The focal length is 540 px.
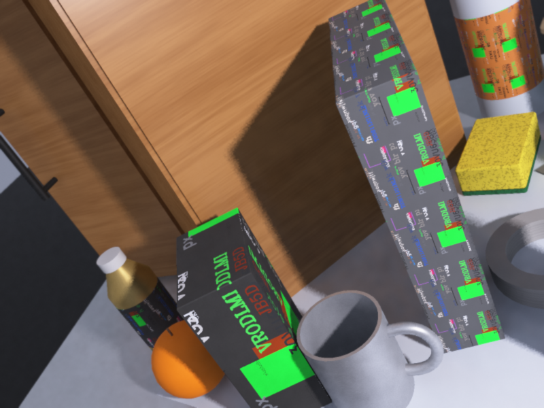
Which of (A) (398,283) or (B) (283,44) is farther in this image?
(A) (398,283)

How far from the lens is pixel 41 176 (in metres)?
0.739

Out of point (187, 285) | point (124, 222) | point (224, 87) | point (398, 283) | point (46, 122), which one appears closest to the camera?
point (187, 285)

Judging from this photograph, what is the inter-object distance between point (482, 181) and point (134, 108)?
15.48 inches

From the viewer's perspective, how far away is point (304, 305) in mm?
618

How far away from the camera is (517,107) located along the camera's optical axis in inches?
27.82

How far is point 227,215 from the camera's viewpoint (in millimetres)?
504

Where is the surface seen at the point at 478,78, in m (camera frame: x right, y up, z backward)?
(0.271, 0.165, -0.711)

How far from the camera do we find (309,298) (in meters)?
0.624

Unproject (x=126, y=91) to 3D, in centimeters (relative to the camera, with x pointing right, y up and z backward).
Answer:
(-13.1, 10.1, -48.5)

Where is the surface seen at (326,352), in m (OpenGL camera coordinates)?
(0.050, -0.135, -0.493)

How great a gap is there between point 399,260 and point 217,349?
0.256 metres

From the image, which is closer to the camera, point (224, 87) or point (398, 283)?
point (224, 87)

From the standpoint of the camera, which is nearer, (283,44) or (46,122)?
(283,44)

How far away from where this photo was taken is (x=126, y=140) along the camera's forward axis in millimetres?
615

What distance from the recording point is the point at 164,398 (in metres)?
0.597

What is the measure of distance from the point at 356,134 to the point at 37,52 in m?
0.412

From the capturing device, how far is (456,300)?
449 millimetres

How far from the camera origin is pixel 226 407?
0.548m

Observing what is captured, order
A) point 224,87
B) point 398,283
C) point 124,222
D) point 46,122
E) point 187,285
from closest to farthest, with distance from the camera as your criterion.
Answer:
point 187,285
point 224,87
point 398,283
point 46,122
point 124,222

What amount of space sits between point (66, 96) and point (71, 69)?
39 mm

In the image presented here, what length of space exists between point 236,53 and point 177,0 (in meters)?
0.073

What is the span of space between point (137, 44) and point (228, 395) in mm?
356
